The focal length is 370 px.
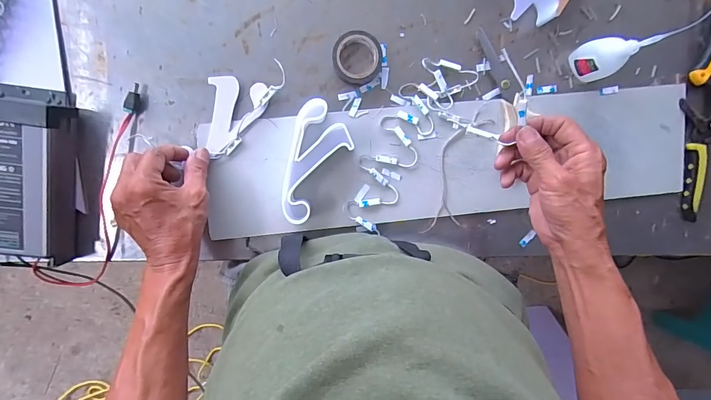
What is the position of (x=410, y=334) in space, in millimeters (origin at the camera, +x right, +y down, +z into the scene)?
(36, 89, 247)

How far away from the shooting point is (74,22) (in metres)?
0.41

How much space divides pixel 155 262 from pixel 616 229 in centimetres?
56.0

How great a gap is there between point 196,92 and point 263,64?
3.35 inches

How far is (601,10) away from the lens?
0.46 m

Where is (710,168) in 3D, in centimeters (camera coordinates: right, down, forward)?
(45.7, -4.0, 48.0)

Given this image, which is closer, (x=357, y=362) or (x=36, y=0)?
(x=357, y=362)

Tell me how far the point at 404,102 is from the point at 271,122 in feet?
0.53

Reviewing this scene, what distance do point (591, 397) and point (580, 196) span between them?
182 millimetres

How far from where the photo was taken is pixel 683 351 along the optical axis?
4.514 feet

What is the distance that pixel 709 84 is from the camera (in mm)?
460

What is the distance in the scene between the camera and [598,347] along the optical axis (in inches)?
13.08

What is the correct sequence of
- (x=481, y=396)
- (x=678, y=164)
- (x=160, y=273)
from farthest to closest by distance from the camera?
1. (x=678, y=164)
2. (x=160, y=273)
3. (x=481, y=396)

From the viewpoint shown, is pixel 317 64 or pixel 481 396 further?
pixel 317 64

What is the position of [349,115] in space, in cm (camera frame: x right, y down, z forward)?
(-0.7, -10.2, 44.7)

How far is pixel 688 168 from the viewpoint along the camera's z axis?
19.07 inches

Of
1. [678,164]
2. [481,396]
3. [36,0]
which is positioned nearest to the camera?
[481,396]

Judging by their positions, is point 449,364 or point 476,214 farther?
point 476,214

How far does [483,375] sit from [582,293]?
16.7cm

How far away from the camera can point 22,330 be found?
3.918 feet

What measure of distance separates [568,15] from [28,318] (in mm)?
1637

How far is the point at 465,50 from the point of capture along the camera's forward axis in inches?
17.66

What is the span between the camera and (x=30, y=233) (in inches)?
15.49
